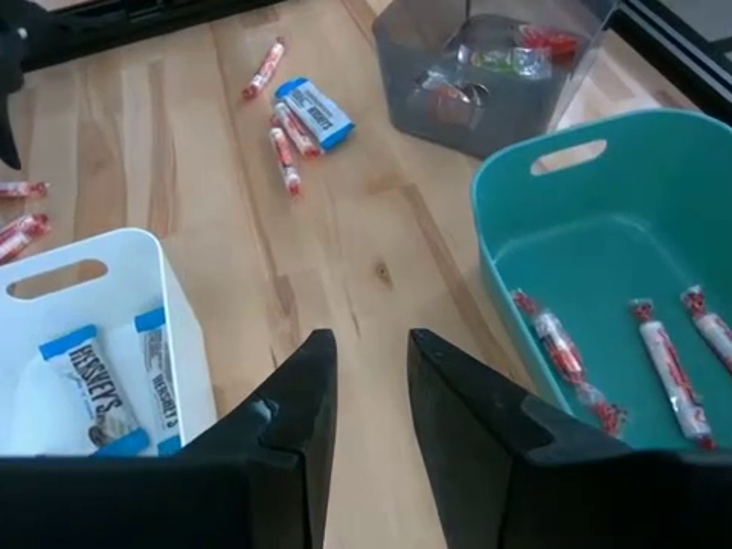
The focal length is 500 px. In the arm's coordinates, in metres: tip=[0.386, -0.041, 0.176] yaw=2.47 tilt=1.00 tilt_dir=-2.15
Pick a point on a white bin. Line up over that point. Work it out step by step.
White bin: pixel (5, 414)
Going straight down, the gripper lands at: (410, 511)
Error right in the picture ≈ -0.235 m
Error up in the picture ≈ 0.055 m
Picture right, in the arm's axes = (cos(yaw), sin(yaw)) = (cos(2.47), sin(2.47)) = (-0.783, 0.622)
Picture up, in the arm's axes = (-sin(yaw), cos(yaw)) = (-0.622, -0.783)
Move = error right · picture right + error up · picture up = -0.235 · (-0.783, 0.622) + 0.055 · (-0.622, -0.783) = (0.150, -0.189) m
Goal = tip + move = (0.386, -0.041) + (0.150, -0.189) = (0.536, -0.230) m
Length of the move = √(0.150² + (-0.189)²) = 0.241 m
Lined up to begin with (within 0.02 m)? 0.241 ≥ 0.02, so no
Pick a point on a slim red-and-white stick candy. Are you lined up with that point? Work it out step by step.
Slim red-and-white stick candy: pixel (272, 60)
Going straight down, the gripper lands at: (410, 511)
Error right in the picture ≈ -0.093 m
Error up in the picture ≈ 0.379 m
Picture right, in the arm's axes = (cos(yaw), sin(yaw)) = (cos(2.47), sin(2.47)) = (-0.783, 0.622)
Picture up, in the arm's axes = (-sin(yaw), cos(yaw)) = (-0.622, -0.783)
Move = error right · picture right + error up · picture up = -0.093 · (-0.783, 0.622) + 0.379 · (-0.622, -0.783) = (-0.163, -0.355) m
Goal = tip + move = (0.386, -0.041) + (-0.163, -0.355) = (0.223, -0.396) m
Length of the move = √((-0.163)² + (-0.355)²) = 0.391 m
Lined up (within 0.02 m)? 0.391 ≥ 0.02, so no
